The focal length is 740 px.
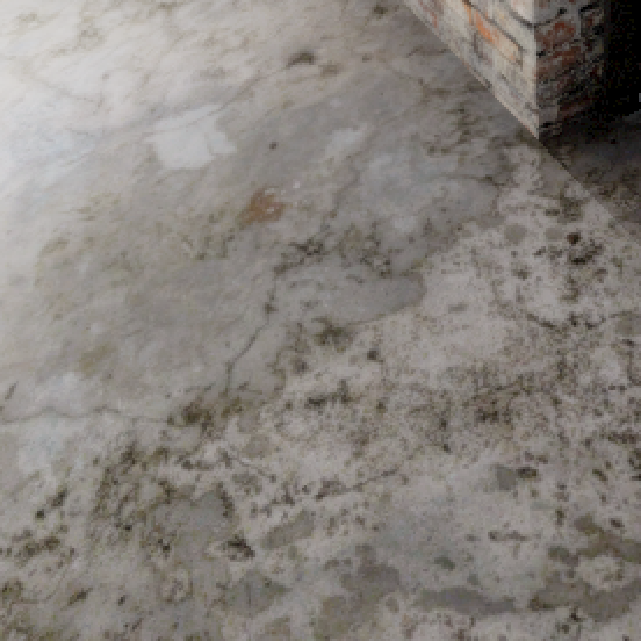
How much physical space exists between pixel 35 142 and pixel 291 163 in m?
1.22

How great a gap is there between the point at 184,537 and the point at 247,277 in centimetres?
78

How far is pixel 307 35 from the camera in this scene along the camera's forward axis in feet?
9.91

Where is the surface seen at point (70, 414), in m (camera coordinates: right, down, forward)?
(-0.71, 0.25, 2.08)

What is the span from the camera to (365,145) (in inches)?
99.1

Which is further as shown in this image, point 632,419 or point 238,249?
point 238,249

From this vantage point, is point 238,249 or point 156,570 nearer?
point 156,570

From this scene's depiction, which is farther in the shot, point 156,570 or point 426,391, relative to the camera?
point 426,391

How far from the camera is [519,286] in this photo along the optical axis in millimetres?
2053

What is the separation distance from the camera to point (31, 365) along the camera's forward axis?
7.29 feet

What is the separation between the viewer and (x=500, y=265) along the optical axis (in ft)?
6.90

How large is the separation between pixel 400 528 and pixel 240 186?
127 centimetres

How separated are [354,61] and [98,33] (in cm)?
147

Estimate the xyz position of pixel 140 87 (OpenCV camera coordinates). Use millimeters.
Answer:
(-791, -1027, 3066)

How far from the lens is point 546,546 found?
167cm

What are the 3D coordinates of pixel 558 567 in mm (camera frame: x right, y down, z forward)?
(444, 458, 1644)

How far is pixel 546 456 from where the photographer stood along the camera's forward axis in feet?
5.83

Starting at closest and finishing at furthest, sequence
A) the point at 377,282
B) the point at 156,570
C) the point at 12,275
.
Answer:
the point at 156,570, the point at 377,282, the point at 12,275

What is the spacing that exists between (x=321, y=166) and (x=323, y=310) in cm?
61

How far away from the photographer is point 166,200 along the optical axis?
2.56 meters

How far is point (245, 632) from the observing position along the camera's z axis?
167 cm

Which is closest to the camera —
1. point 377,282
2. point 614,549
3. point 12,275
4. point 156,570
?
point 614,549

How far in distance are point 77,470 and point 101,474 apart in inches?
2.9
